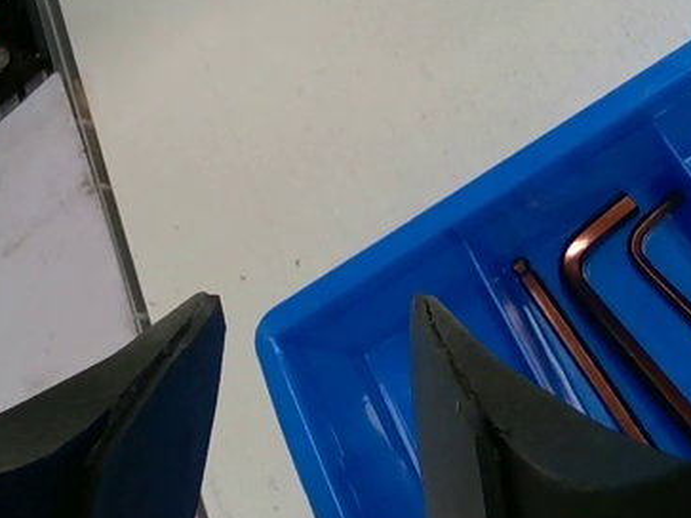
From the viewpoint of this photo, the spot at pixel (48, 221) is 49.2 centimeters away.
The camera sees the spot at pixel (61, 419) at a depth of 8.5 centimeters.
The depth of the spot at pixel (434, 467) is 11.5 centimeters.
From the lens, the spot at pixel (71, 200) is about 48.6 centimeters away.
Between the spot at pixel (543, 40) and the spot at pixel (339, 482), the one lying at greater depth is the spot at pixel (543, 40).
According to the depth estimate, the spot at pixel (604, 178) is 29.2 centimeters from the camera.
